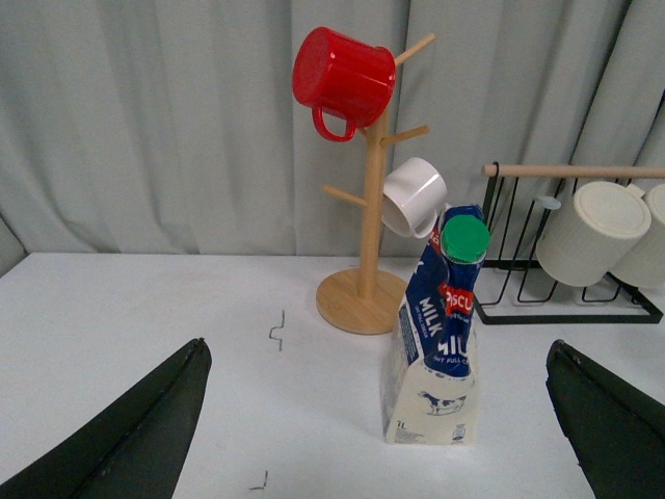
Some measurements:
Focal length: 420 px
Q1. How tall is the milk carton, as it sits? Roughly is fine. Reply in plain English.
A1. As it sits, the milk carton is 209 millimetres tall.

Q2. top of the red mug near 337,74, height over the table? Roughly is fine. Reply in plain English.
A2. The top of the red mug near 337,74 is 304 millimetres above the table.

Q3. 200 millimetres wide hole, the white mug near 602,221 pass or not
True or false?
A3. true

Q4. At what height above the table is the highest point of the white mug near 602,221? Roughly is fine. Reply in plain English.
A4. Measured up from the table, the highest point of the white mug near 602,221 is at 167 millimetres.

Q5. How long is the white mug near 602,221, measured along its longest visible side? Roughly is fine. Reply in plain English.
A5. Tip to tip, the white mug near 602,221 measures about 126 millimetres.

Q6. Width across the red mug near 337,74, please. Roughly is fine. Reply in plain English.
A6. The width of the red mug near 337,74 is 92 millimetres.

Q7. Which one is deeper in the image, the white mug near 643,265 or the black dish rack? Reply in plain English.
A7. Of the black dish rack and the white mug near 643,265, the more distant from the viewpoint is the black dish rack.

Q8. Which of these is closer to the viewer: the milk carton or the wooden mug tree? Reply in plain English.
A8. Looking at the milk carton and the wooden mug tree, the camera sits closer to the milk carton.

